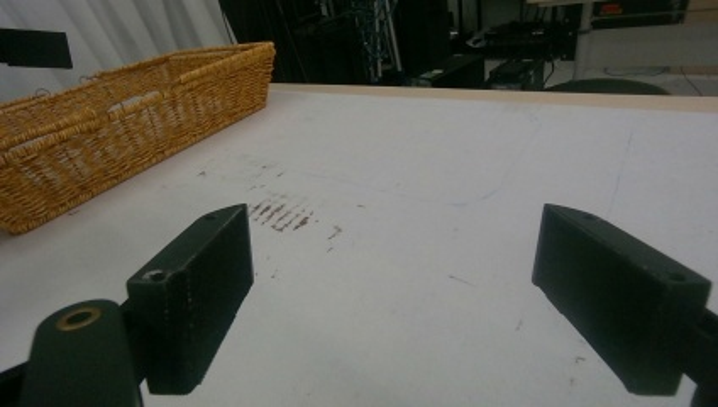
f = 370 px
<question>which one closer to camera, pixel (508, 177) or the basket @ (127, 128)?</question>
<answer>Pixel (508, 177) is in front.</answer>
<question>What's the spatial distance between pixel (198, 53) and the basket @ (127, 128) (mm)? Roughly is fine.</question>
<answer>About 299 mm.</answer>
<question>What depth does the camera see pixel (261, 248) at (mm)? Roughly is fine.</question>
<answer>Looks like 269 mm.</answer>
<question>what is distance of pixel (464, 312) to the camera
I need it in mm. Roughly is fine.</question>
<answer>Approximately 191 mm.</answer>
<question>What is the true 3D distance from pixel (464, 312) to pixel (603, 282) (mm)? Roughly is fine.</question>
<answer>Around 122 mm.</answer>
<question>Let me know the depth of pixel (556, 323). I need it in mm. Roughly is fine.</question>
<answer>The depth is 176 mm.</answer>
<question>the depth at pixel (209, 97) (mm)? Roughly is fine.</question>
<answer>475 mm from the camera.</answer>
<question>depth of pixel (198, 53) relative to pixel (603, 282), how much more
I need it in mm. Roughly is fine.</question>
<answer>About 566 mm.</answer>
